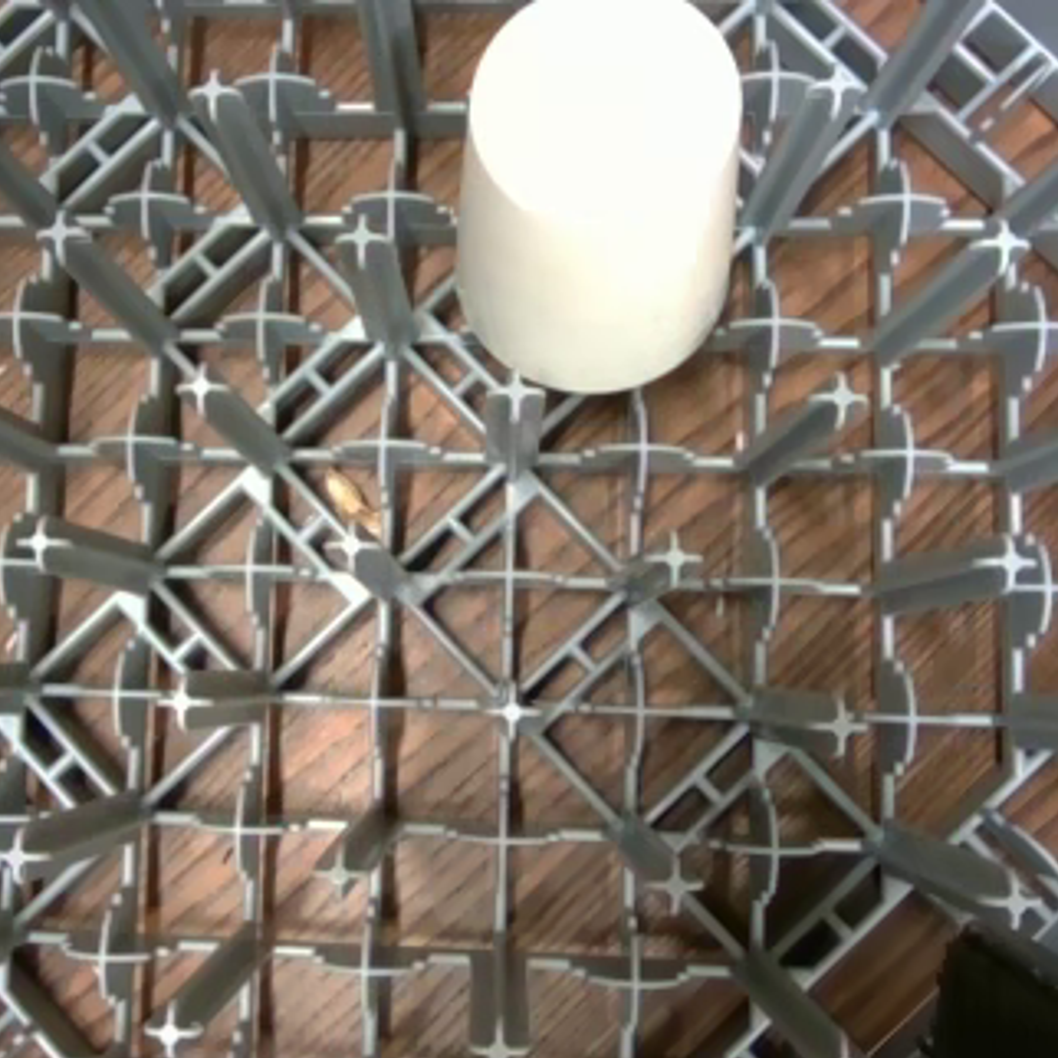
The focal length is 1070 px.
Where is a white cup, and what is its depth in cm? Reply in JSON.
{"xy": [606, 182], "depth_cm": 22.0}
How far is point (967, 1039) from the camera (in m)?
0.09
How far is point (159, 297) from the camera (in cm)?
33.6
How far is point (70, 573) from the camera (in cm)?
29.7
